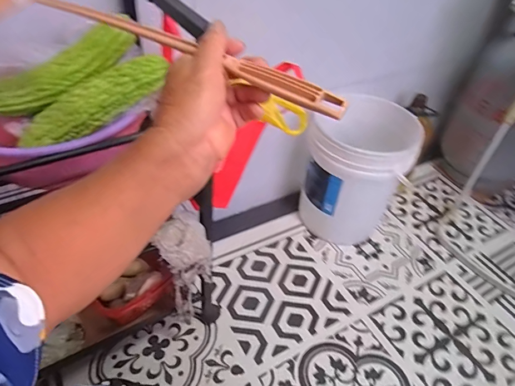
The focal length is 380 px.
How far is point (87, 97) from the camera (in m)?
0.52
